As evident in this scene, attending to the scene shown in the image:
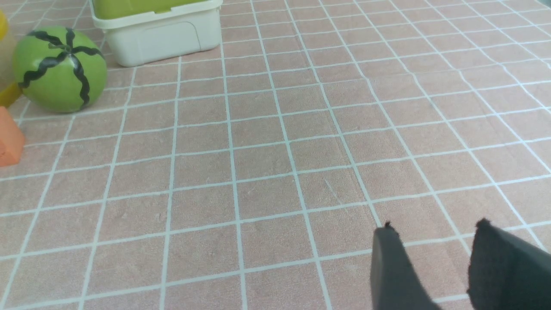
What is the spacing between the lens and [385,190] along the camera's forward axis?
0.919 ft

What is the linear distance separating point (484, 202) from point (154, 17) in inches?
13.90

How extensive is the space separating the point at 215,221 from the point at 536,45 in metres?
0.400

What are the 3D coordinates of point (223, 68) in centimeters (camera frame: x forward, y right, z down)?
(42.9, -6.6, -10.3)

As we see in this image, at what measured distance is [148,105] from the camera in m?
0.386

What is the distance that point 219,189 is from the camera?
29.1 centimetres

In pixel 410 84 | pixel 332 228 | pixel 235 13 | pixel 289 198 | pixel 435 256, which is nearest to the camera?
pixel 435 256

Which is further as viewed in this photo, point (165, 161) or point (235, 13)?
point (235, 13)

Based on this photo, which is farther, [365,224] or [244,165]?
[244,165]

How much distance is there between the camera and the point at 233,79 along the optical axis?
41.0cm

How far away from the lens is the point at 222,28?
50.9cm

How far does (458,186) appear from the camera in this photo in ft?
0.916

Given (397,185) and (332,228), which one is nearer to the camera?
(332,228)

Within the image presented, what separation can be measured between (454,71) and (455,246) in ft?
0.728

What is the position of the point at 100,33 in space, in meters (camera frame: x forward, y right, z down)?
(0.519, -0.243, -0.170)

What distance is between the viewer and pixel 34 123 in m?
0.376

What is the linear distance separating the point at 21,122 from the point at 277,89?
249 mm

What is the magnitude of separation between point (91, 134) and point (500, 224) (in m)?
0.337

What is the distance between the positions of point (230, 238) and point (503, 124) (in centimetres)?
24.7

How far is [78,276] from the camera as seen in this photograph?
244mm

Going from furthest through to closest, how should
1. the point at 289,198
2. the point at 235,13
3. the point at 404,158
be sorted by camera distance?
the point at 235,13
the point at 404,158
the point at 289,198

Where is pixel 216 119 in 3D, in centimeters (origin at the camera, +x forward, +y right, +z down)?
(35.9, -6.2, -4.0)

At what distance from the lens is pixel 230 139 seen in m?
0.335
